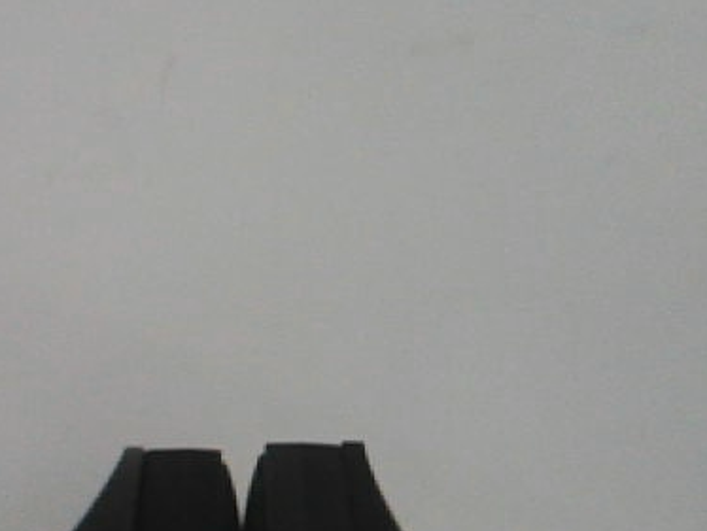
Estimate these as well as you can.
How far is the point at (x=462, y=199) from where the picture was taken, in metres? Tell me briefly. The estimated depth of the point at (x=462, y=199) from the camera is 0.868 metres.
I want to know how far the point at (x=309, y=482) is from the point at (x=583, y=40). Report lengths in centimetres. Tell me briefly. The Euclidean distance from the point at (x=309, y=482) to the point at (x=583, y=40) measures 83.2 centimetres.
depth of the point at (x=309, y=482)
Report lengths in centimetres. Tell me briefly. Measured from the camera, the point at (x=309, y=482) is 10.1 centimetres away.
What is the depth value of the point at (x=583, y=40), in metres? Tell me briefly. Measured from the camera, the point at (x=583, y=40) is 0.875 metres away.
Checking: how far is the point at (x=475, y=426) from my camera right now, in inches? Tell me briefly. The z-distance from the camera to the point at (x=475, y=426) is 34.7 inches.
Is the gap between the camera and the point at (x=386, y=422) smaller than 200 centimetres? Yep.
